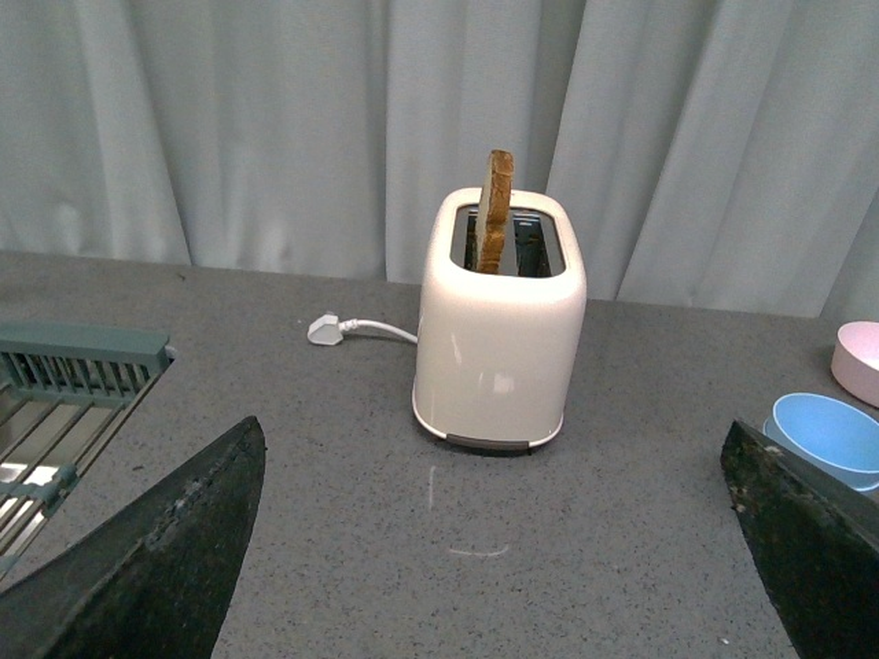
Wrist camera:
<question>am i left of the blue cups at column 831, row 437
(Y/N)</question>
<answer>Y</answer>
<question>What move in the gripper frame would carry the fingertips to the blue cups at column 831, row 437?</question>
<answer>right by 301 mm, then down by 213 mm, then forward by 254 mm</answer>
